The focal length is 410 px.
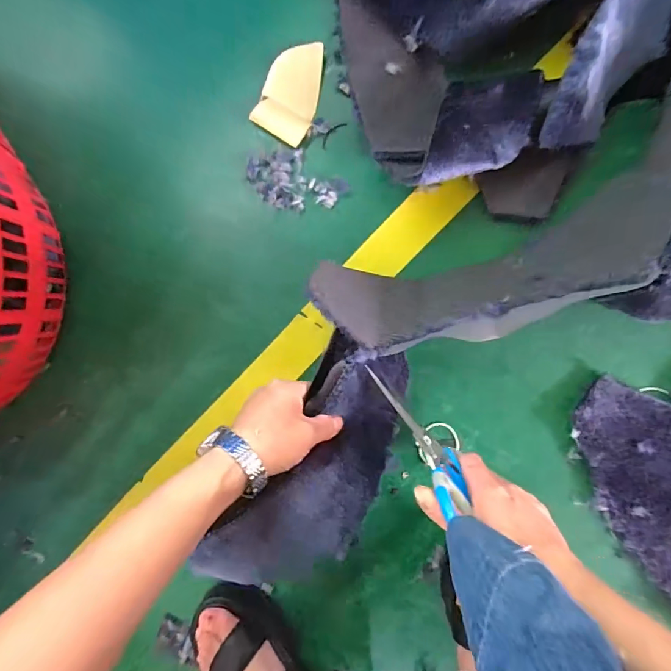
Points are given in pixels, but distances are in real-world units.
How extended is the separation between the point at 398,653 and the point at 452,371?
314mm

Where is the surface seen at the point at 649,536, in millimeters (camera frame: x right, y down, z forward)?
(305, 195, 398)

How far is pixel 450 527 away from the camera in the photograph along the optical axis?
291mm

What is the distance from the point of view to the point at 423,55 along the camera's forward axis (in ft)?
1.302

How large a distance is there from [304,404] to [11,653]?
21.3cm

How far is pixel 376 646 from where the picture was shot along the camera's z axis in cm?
45.0

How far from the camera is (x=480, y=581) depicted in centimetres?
25.0

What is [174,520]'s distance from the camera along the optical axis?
0.820ft

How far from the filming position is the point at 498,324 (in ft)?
1.139

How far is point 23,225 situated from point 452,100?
0.427 metres

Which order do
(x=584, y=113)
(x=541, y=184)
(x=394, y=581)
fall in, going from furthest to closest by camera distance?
1. (x=394, y=581)
2. (x=541, y=184)
3. (x=584, y=113)

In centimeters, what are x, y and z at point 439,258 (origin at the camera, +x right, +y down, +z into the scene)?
(10.6, -7.8, 41.8)

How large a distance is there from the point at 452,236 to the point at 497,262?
0.178ft

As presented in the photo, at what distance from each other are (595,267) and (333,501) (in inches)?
11.42

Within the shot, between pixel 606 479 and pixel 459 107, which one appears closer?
pixel 459 107

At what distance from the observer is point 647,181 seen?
0.337 metres

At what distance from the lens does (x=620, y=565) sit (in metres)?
0.415

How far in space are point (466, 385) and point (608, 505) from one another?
0.180 m

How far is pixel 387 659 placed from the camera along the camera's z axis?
44.9 centimetres

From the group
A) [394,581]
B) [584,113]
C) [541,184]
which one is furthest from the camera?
[394,581]

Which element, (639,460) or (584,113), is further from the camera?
(639,460)

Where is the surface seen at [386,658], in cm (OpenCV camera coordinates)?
(5.6, 35.5, 45.0)

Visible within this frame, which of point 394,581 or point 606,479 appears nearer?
point 606,479
